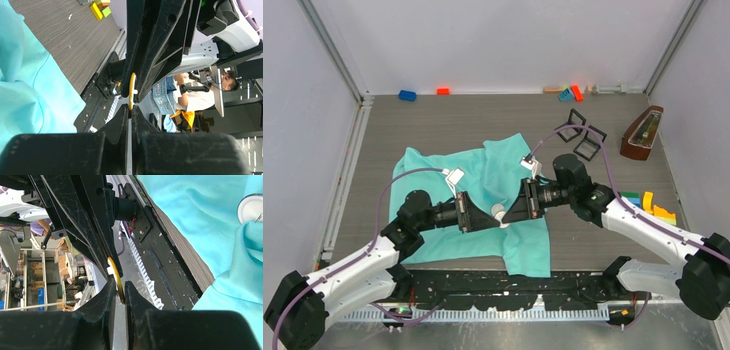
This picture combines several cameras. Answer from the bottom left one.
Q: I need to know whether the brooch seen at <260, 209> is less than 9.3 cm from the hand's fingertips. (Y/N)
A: N
